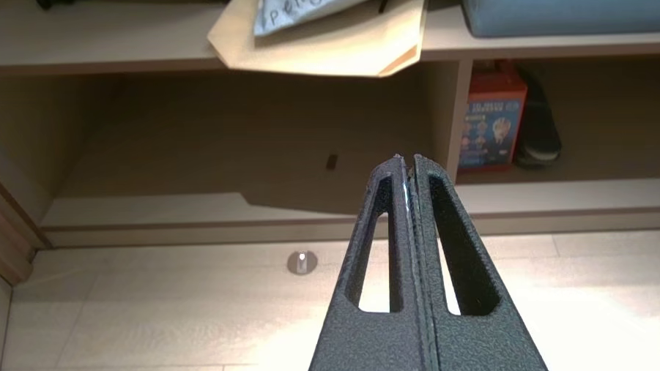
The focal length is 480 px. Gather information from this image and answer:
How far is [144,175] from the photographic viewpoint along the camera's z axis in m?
1.030

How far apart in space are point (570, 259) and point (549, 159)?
0.195 m

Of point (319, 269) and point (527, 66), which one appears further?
point (527, 66)

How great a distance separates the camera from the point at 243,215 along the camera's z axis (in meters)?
0.940

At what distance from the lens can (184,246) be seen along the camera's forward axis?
0.988m

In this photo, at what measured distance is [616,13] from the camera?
61.2 cm

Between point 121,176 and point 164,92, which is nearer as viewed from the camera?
point 121,176

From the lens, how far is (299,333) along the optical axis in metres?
0.837

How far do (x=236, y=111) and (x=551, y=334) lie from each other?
32.04 inches

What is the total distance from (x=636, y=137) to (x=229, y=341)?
91.6 centimetres

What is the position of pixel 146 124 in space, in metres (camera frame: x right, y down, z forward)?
(-0.419, -0.142, 1.137)

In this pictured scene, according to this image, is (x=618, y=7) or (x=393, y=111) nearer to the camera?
(x=618, y=7)

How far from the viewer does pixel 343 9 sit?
71.0 cm

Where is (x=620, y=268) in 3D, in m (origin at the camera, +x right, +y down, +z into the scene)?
(0.543, 0.156, 0.852)

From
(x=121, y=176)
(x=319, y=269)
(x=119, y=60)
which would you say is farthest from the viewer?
(x=121, y=176)

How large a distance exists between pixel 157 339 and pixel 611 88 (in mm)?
1105

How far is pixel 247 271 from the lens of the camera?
0.933 m

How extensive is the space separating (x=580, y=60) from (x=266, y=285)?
3.047ft

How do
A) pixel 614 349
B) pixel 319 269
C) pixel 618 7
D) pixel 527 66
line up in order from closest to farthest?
pixel 618 7
pixel 614 349
pixel 319 269
pixel 527 66

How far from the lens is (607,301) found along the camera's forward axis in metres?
0.813

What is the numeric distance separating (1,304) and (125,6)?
0.589m

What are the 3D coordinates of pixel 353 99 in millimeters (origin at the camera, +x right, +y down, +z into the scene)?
(57, -203, 1137)

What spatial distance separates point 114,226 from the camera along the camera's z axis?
0.954 metres
